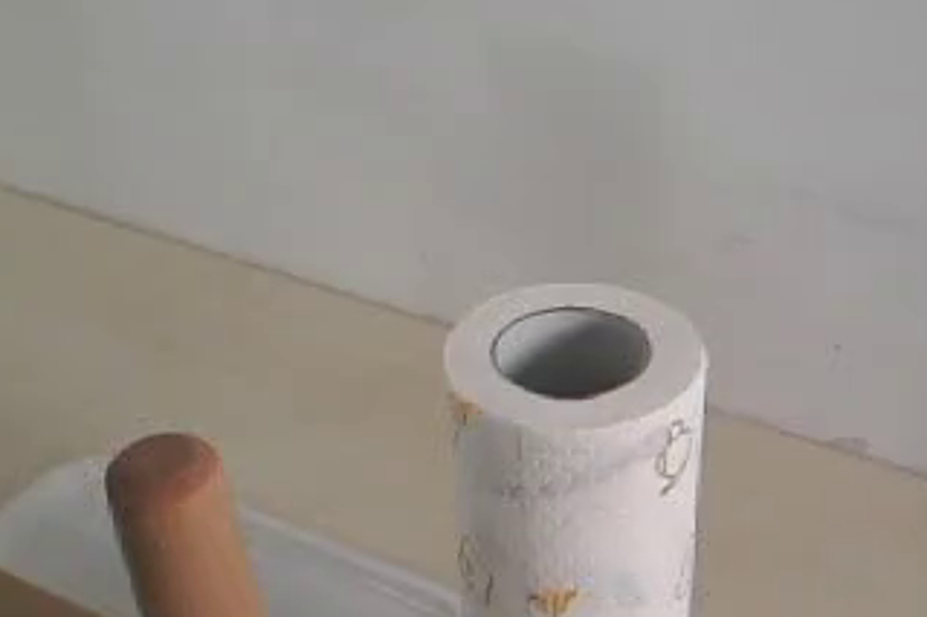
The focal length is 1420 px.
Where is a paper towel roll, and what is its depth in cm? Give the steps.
Position in the image: (577, 378)
Endpoints: (457, 494), (695, 491)
Apparent size = sqrt((695 - 457)^2 + (494 - 491)^2) = 238 px
Actual size ≈ 7.6 cm
Depth = focal length * actual size / apparent size = 1420 * 7.6 / 238 = 45.3 cm
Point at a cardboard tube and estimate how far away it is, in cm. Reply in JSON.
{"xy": [166, 482], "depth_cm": 30.2}
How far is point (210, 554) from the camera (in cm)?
31.2
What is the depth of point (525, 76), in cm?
74.1
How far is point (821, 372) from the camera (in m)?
0.755
